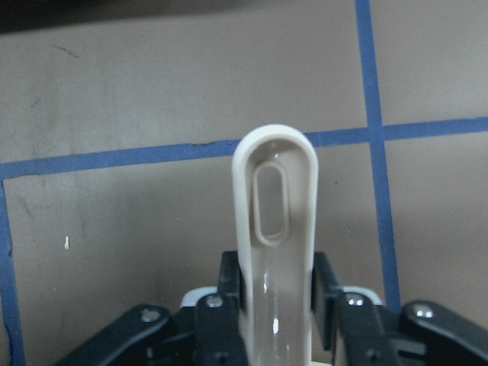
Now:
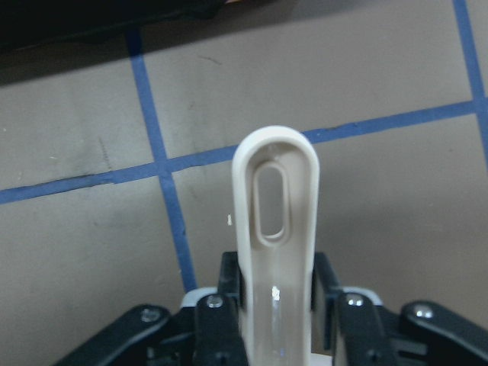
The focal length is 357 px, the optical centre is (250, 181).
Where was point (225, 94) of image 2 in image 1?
[78, 92]
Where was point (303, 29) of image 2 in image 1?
[178, 26]
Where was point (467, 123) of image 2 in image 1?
[359, 152]
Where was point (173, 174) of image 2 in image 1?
[5, 182]
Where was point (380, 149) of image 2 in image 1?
hidden
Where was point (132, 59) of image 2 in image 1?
out of view
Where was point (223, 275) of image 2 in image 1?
on the gripper
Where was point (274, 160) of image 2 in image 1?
moved
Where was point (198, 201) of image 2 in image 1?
[32, 218]
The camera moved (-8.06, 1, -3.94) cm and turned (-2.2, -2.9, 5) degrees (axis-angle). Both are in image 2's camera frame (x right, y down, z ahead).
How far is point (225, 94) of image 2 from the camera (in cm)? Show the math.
In image 1: (78, 92)
Lens distortion: small
Without the rotation = (78, 92) rotated by (2.2, 2.9, -5) degrees = (91, 94)
Parallax in x = 91 - 225 = -134 px
Pixels from centre = 91 - 250 = -159 px
Depth = (focal length * move right - pixels from centre * move ahead) / parallax = (357 * (-8.06) - (-159) * (-3.94)) / (-134) = (-2877.42 - 626.46) / (-134) = -3503.88 / (-134) = 26.1 cm
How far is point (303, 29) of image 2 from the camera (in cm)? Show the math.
In image 1: (178, 26)
Lens distortion: small
Without the rotation = (178, 26) rotated by (2.2, 2.9, -5) degrees = (182, 17)
Parallax in x = 182 - 303 = -121 px
Pixels from centre = 182 - 250 = -68 px
Depth = (focal length * move right - pixels from centre * move ahead) / parallax = (357 * (-8.06) - (-68) * (-3.94)) / (-121) = (-2877.42 - 267.92) / (-121) = -3145.34 / (-121) = 26.0 cm
